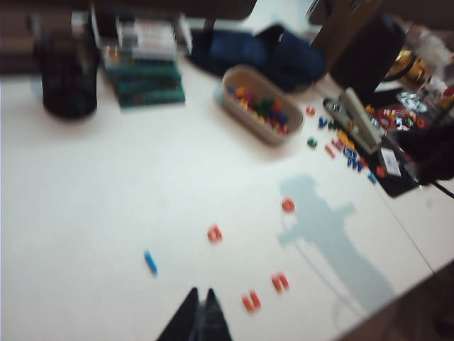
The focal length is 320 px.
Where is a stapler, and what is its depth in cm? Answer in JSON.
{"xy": [347, 111], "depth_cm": 78.8}
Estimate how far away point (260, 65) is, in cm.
70.2
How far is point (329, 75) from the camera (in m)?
0.896
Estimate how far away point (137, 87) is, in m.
0.602
